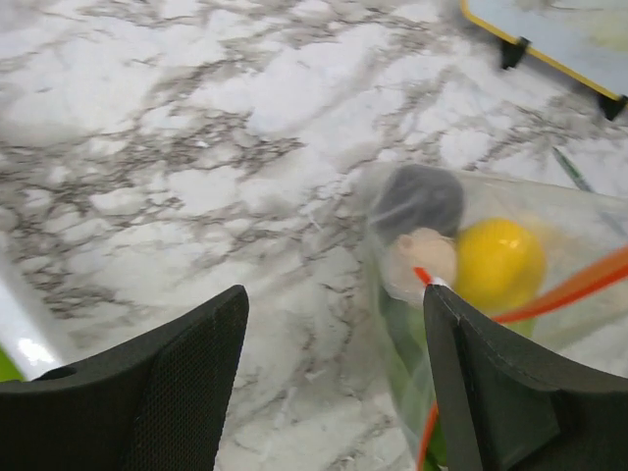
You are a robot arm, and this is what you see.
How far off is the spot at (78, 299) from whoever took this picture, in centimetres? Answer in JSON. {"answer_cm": 34.0}
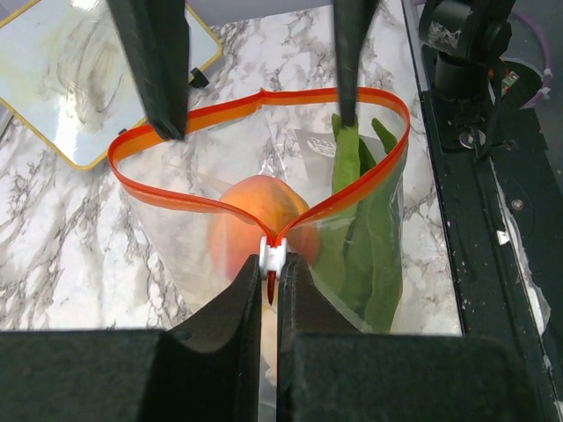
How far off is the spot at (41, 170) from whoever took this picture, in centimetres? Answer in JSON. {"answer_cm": 61.5}
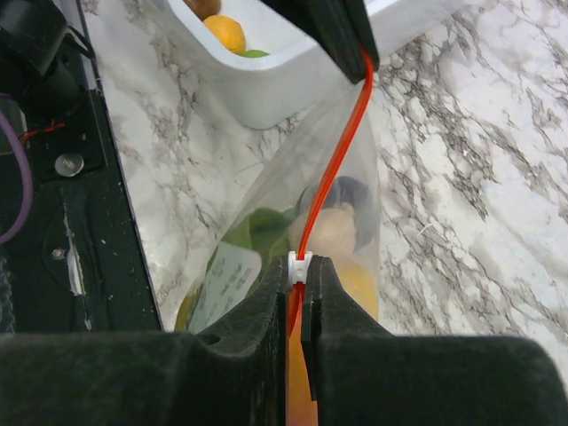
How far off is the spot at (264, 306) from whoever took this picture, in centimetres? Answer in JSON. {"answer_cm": 9.2}
